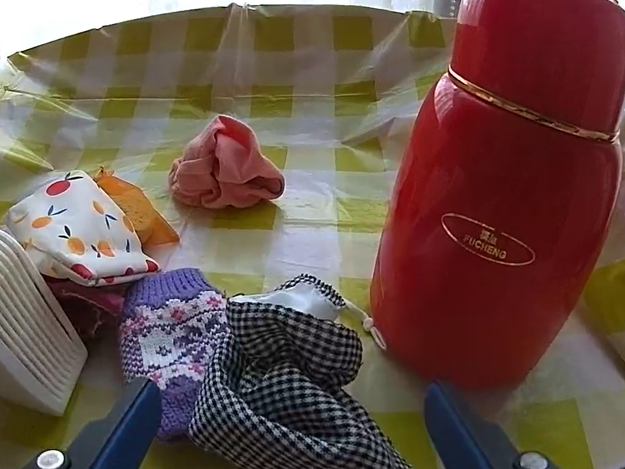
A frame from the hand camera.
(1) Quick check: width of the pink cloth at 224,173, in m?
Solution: I'd estimate 0.083 metres.
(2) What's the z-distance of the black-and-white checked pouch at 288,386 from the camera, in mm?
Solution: I'd estimate 154 millimetres.
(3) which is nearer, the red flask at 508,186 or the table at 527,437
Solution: Pretty sure it's the red flask.
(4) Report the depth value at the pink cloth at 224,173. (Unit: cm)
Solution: It's 31.9 centimetres away.
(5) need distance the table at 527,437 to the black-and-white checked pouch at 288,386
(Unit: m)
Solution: Looks like 0.161 metres.
